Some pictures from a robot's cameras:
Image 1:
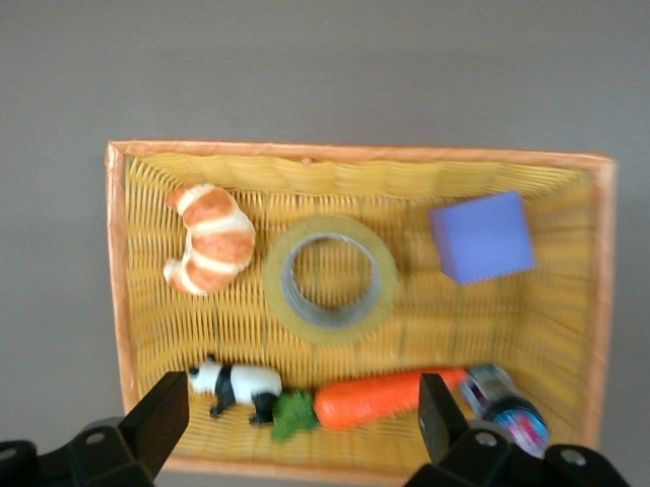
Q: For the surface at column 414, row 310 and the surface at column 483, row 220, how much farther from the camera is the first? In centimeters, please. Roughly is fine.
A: 8
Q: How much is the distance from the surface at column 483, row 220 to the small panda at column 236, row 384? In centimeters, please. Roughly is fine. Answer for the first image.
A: 26
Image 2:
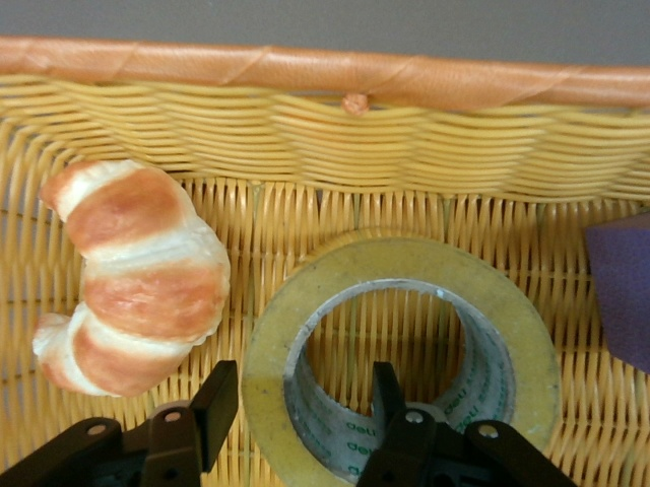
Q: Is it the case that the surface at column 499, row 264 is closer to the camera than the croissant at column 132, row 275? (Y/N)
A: N
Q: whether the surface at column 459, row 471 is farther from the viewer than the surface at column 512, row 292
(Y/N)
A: N
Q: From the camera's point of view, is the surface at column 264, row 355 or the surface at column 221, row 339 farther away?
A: surface at column 221, row 339
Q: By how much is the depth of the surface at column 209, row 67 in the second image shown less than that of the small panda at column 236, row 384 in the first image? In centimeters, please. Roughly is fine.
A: 24
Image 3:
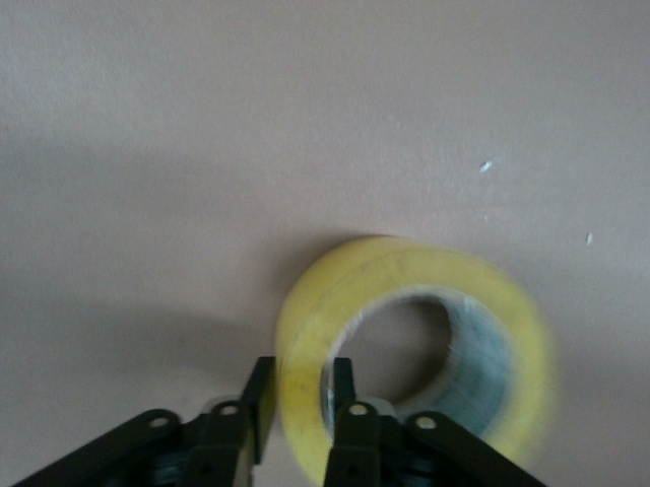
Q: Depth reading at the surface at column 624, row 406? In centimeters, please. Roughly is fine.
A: 24
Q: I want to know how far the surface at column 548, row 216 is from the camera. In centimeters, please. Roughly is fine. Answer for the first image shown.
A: 34
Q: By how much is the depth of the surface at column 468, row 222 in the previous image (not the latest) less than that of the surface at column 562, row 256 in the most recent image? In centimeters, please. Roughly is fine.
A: 3
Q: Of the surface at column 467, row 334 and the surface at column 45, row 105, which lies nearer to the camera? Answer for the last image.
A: surface at column 45, row 105
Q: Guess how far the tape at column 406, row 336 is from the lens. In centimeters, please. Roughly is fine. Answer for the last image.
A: 20
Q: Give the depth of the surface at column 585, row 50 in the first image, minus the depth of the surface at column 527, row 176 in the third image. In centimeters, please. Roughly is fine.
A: 14
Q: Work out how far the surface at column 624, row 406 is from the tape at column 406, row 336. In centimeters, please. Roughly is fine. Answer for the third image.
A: 15
